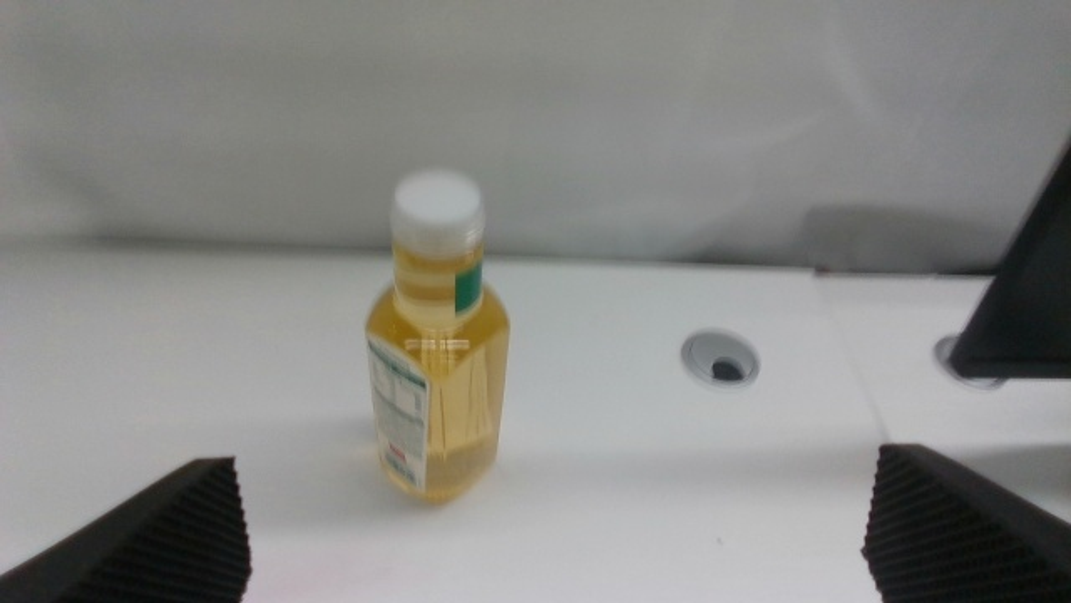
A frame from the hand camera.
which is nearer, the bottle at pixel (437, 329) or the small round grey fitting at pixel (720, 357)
The bottle

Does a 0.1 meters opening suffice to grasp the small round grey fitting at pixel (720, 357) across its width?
Yep

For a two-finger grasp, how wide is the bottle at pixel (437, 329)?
6.8 centimeters

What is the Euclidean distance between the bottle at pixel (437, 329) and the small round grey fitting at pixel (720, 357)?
26.6 centimeters

